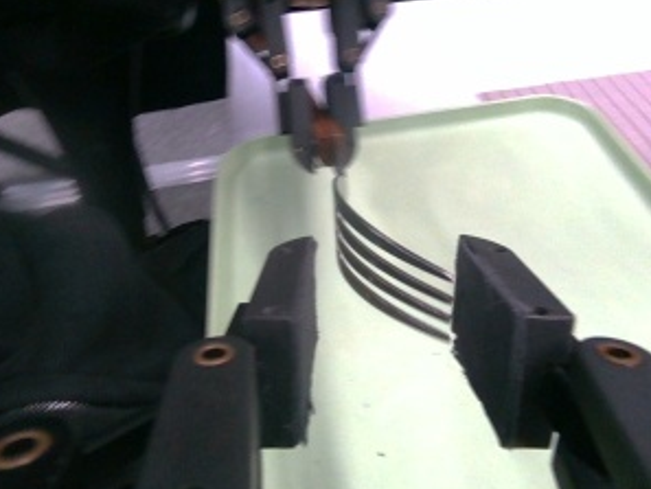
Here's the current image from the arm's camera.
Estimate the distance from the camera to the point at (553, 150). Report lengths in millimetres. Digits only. 319
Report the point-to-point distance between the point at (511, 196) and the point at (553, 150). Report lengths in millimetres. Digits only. 56
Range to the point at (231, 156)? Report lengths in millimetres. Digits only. 336
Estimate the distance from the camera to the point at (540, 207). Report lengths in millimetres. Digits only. 287
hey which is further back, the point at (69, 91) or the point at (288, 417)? point at (69, 91)
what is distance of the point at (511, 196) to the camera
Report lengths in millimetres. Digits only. 295
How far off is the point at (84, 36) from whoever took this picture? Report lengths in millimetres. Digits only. 356
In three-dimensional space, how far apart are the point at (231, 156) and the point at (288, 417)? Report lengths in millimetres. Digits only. 279
